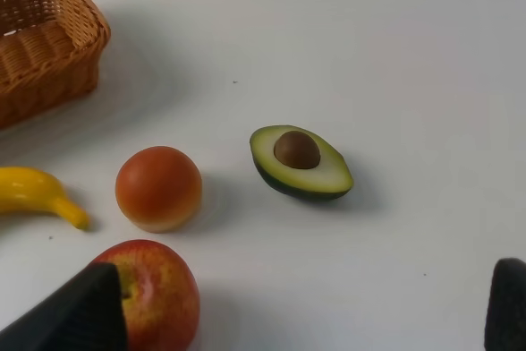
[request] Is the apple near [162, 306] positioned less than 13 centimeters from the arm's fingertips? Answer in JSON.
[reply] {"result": false}
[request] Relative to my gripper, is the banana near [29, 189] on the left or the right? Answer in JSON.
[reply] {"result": "left"}
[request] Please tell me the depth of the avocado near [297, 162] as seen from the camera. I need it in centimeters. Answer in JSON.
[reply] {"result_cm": 42.4}
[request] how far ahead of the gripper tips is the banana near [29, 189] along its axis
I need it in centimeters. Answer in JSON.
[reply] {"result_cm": 29.7}
